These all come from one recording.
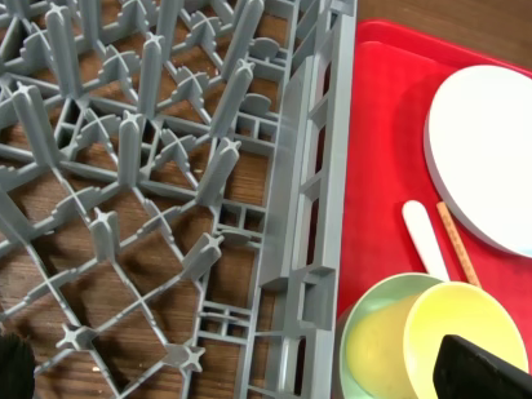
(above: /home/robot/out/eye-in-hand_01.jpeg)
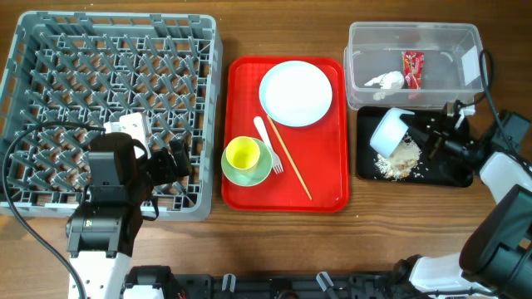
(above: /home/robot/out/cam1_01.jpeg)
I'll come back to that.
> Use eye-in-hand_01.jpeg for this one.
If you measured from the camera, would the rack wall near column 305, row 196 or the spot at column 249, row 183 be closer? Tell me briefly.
Closer: the rack wall near column 305, row 196
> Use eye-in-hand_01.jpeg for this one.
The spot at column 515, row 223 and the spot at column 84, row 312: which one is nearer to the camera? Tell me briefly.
The spot at column 84, row 312 is the nearer one.
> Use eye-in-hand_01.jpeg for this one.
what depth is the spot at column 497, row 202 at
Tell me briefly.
Depth: 37.8 centimeters.
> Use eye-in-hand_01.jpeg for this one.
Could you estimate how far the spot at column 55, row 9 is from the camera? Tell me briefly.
Close to 20.9 centimeters.
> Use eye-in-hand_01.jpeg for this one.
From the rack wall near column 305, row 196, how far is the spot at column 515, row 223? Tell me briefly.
Roughly 23.1 centimeters in a straight line.
